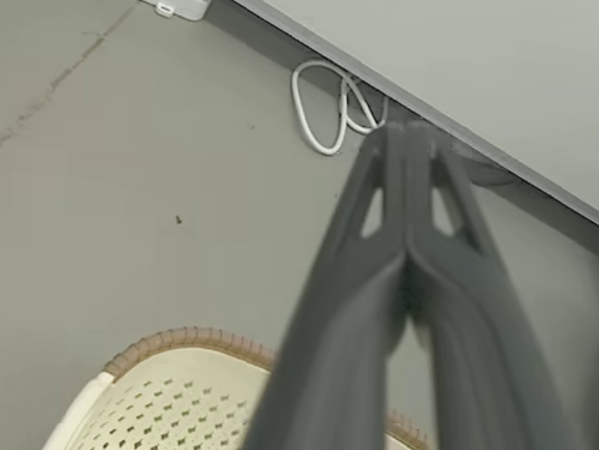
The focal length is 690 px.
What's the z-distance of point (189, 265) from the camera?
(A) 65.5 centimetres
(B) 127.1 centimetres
A
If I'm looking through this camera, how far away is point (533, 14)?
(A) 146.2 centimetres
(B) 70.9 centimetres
B
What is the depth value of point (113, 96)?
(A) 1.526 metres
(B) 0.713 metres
B
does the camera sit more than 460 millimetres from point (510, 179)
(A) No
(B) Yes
B
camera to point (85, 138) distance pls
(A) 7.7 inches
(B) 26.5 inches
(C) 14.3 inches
B
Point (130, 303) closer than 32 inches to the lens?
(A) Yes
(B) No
A
